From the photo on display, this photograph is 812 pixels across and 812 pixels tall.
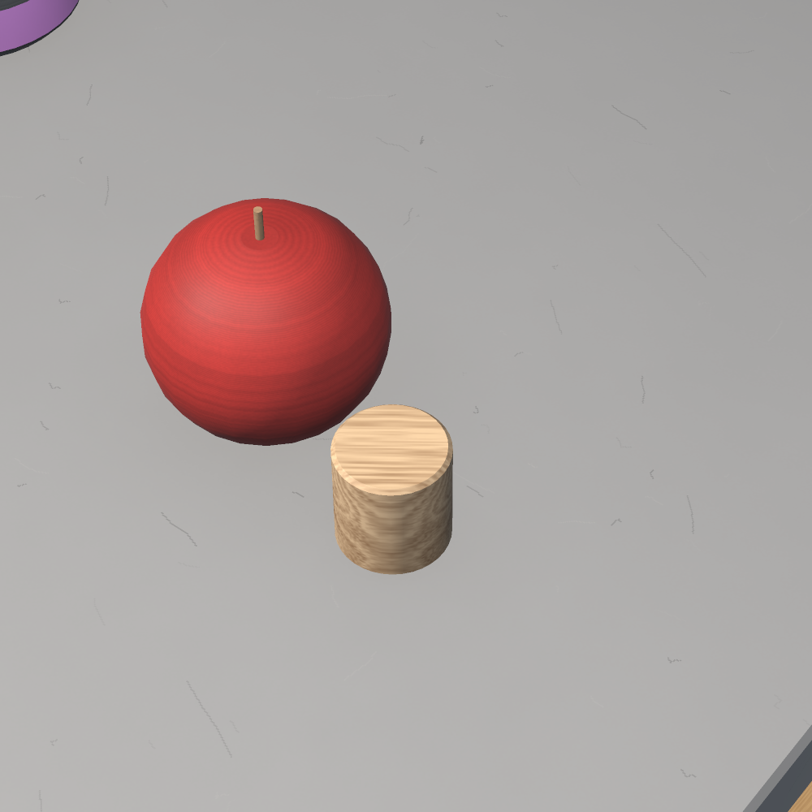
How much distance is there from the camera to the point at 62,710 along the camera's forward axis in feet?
1.96

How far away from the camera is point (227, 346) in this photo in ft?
2.02

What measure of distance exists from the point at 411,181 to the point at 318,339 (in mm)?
133

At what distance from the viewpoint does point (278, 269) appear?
61.9 centimetres

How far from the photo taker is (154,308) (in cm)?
63.1

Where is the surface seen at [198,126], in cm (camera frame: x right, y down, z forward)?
(-6.8, -9.2, 75.7)

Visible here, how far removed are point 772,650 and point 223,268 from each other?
17.9 cm

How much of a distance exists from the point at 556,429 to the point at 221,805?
0.15m

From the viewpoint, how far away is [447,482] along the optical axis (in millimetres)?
613

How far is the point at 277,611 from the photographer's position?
0.62 m

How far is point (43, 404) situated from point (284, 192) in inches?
4.49

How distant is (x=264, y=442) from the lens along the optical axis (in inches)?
25.23

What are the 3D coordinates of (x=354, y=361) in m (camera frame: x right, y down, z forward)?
(-0.014, -0.012, 0.628)

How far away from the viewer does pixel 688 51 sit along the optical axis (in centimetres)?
78.1

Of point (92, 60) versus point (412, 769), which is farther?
point (92, 60)

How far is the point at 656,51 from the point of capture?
782 mm

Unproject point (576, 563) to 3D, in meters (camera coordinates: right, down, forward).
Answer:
(0.047, 0.043, 0.630)

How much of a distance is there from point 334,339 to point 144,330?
0.06 m

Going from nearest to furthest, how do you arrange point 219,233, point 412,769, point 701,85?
point 412,769 < point 219,233 < point 701,85

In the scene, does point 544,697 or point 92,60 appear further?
point 92,60

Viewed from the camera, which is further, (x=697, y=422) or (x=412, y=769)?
(x=697, y=422)

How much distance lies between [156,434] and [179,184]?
108 mm

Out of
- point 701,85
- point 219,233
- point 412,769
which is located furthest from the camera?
point 701,85
